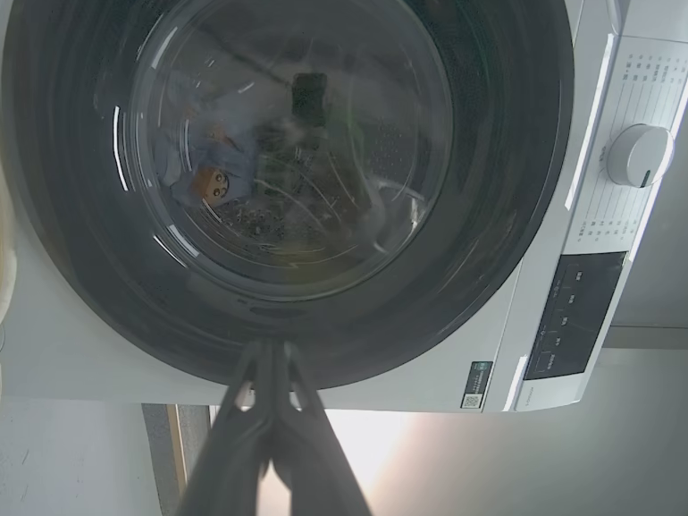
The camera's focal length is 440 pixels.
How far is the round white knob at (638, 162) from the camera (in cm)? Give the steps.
Physical size ≈ 6.3 cm
Edge pixels: (635, 186), (645, 125)
Apparent size = √((645 - 635)² + (186 - 125)²) = 62 px
Distance = focal length · physical size / apparent size = 440 · 6.3 / 62 = 44.7 cm
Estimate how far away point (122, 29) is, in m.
0.380
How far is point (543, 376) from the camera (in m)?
0.519
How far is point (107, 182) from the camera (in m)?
0.432
